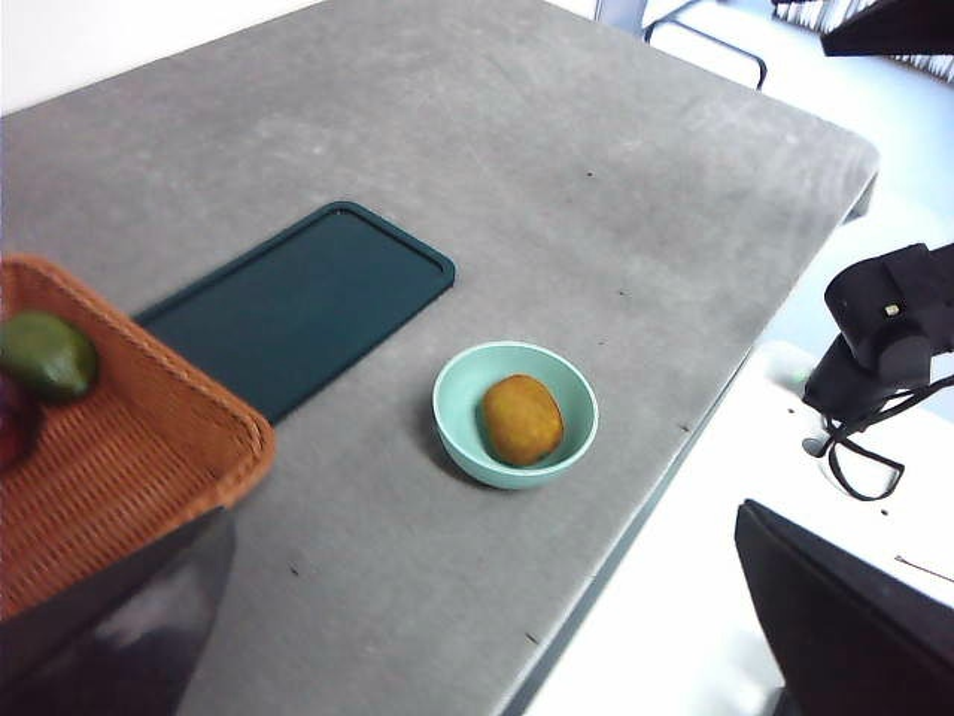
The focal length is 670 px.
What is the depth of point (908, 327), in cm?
48.6
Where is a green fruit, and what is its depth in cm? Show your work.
Location: (48, 357)
Edge pixels: (24, 386), (69, 324)
Span in the image = sqrt((69 - 24)^2 + (386 - 324)^2) = 77 px
Real span ≈ 5.0 cm
Depth = focal length * real span / span in the image = 670 * 5.0 / 77 = 43.5 cm
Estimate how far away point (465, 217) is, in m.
0.707
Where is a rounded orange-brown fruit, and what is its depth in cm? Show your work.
Location: (522, 410)
Edge pixels: (502, 380), (540, 458)
Span in the image = sqrt((540 - 502)^2 + (458 - 380)^2) = 87 px
Real span ≈ 6.7 cm
Depth = focal length * real span / span in the image = 670 * 6.7 / 87 = 51.6 cm
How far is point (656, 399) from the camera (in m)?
0.577
